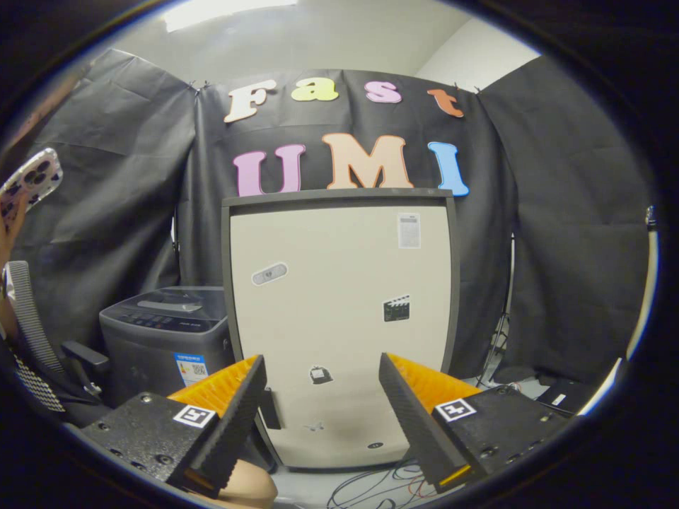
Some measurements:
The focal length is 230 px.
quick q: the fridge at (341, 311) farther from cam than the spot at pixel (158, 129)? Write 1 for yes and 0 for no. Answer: 0
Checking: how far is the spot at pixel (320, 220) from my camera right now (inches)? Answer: It's about 11.6 inches away.
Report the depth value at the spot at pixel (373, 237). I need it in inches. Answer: Looks like 11.7 inches.
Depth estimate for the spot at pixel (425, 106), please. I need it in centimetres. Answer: Estimated at 81.6 centimetres.
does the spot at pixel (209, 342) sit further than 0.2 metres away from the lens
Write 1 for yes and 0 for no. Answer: 1
